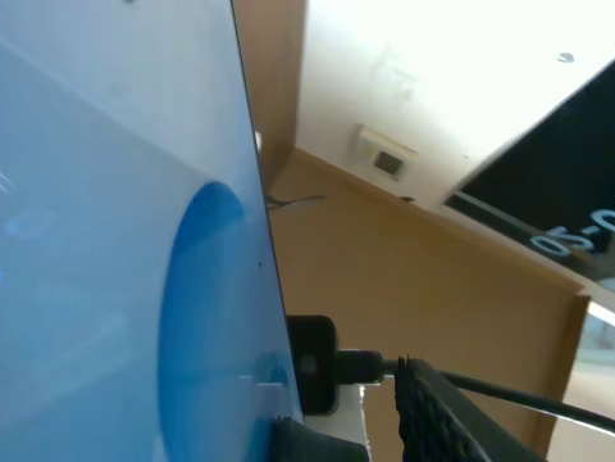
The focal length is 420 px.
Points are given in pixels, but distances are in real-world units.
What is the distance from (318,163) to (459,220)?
0.368 metres

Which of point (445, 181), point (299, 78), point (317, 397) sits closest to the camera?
point (317, 397)

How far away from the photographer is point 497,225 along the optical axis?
3.197 feet

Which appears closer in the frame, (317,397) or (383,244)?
(317,397)

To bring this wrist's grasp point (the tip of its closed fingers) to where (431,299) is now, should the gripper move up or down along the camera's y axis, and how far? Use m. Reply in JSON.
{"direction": "down", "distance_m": 0.121}

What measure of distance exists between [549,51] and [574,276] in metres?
0.699

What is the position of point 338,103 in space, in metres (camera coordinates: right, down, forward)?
(0.060, -0.239, 0.781)

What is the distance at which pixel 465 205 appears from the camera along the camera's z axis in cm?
95.4

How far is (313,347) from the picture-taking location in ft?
0.621

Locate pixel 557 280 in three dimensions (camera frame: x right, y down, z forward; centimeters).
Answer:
(58.9, 11.6, 95.7)

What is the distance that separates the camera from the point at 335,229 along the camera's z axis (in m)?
0.981

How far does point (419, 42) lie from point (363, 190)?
1.581 ft

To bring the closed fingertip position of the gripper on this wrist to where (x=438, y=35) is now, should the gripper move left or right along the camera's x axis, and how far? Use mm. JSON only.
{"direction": "right", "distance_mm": 169}

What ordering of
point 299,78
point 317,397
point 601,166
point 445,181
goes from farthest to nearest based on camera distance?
point 445,181 > point 299,78 > point 601,166 > point 317,397

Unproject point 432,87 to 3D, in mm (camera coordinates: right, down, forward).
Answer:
(189, -215, 622)

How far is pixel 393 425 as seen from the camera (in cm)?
85.3

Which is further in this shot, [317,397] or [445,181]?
[445,181]

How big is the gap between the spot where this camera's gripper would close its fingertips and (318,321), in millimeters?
100

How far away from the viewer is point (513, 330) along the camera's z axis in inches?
36.14

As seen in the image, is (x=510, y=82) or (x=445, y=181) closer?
(x=510, y=82)

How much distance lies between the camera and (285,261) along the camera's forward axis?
3.140ft

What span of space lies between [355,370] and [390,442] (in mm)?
767

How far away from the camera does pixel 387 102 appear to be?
2.315ft

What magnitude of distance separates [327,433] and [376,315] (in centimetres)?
76.3

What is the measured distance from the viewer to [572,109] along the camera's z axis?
55.6 cm

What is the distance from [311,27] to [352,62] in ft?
0.268

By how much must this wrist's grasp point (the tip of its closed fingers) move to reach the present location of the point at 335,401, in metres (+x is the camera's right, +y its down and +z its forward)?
(0.011, 0.041, 0.087)
